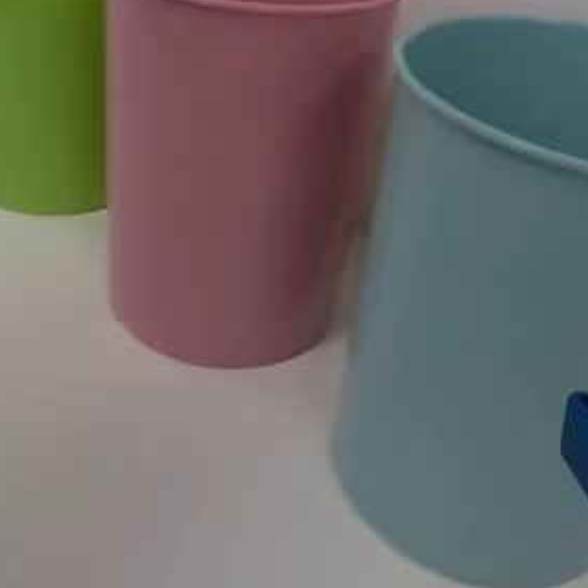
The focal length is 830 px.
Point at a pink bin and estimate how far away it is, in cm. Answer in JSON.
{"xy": [242, 106], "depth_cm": 39.6}
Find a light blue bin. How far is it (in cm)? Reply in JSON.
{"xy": [526, 217], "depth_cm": 27.9}
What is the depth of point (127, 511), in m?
0.394
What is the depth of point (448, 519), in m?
0.363
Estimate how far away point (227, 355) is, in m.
0.481
